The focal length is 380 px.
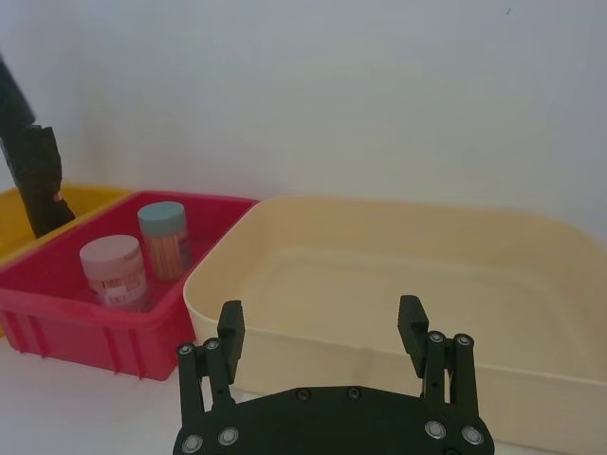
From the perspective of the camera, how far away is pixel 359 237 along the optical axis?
0.469 m

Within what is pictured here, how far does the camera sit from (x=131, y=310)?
13.55 inches

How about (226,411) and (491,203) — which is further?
(491,203)

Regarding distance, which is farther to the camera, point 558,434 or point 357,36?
point 357,36

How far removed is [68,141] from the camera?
52.4 centimetres

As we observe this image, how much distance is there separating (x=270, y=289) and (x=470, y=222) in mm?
242

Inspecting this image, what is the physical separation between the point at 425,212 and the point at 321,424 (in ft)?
1.220

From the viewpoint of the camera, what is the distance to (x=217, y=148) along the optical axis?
1.572 ft

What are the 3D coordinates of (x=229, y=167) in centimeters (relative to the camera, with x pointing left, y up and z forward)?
(9.6, 7.7, 48.6)

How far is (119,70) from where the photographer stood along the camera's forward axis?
1.528 ft

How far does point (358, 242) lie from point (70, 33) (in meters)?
0.444

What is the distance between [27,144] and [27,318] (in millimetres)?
222

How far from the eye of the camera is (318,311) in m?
0.385

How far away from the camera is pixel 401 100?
409mm

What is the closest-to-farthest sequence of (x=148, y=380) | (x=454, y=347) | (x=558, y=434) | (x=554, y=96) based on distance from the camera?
(x=454, y=347) < (x=558, y=434) < (x=148, y=380) < (x=554, y=96)

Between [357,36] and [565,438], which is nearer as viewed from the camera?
[565,438]

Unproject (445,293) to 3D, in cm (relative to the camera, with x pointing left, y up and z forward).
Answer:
(-15.6, -7.4, 41.1)

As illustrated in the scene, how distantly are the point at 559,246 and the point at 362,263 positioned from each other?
21.5 centimetres

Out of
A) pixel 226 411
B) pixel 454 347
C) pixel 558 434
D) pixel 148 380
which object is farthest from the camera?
pixel 148 380

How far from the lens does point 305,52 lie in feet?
1.349

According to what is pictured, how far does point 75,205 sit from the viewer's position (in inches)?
20.59

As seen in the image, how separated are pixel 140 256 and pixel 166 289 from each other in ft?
0.269

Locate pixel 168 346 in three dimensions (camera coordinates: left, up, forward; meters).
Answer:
(0.106, -0.094, 0.292)
